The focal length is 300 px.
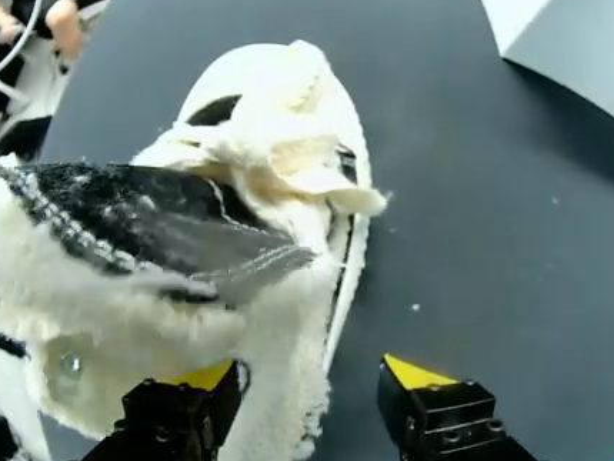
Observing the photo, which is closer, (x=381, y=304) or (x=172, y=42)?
(x=381, y=304)

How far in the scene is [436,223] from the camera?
16.0 cm

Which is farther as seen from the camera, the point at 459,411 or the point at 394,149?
the point at 394,149

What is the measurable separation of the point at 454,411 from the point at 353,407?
9.8 cm

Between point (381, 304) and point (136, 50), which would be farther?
point (136, 50)

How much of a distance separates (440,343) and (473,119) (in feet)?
0.467

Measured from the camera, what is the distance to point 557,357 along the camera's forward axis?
14.7cm

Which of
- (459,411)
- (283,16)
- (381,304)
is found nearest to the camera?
(459,411)

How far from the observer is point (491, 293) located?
154mm

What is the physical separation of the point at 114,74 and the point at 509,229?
0.301 m

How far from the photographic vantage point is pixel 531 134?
165 millimetres

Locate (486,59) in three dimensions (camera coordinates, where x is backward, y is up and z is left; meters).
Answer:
(-0.173, 0.133, -0.133)

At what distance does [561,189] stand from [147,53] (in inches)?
12.69

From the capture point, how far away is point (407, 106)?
0.552 ft

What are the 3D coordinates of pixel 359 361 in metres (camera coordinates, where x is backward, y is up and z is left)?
(-0.152, -0.071, -0.028)

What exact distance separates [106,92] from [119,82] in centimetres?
1.3

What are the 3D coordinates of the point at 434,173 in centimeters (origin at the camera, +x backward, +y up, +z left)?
(-16.3, 3.4, -7.4)

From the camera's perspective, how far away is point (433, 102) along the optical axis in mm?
168

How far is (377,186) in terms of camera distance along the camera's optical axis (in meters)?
0.162

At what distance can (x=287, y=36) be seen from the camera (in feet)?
0.578

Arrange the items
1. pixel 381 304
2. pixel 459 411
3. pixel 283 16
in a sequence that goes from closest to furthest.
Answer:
pixel 459 411 → pixel 381 304 → pixel 283 16

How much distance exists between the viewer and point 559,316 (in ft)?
0.494

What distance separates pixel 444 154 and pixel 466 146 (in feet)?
0.059
